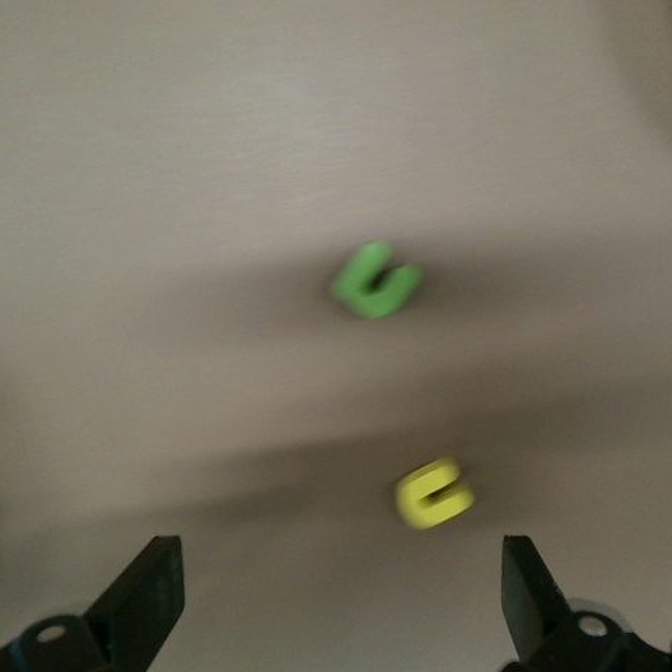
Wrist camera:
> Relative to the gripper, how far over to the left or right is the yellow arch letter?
1.3 in to the right
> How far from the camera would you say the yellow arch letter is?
9.0 in
